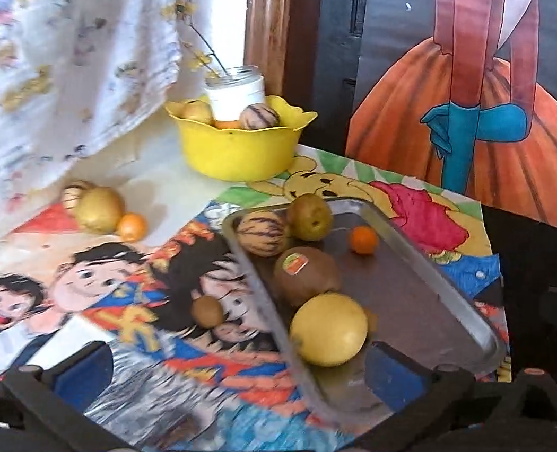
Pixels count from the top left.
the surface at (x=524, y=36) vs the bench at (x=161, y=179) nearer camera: The bench at (x=161, y=179).
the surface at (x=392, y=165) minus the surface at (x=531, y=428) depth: 83.3 centimeters.
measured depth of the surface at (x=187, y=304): 34.1 centimeters.
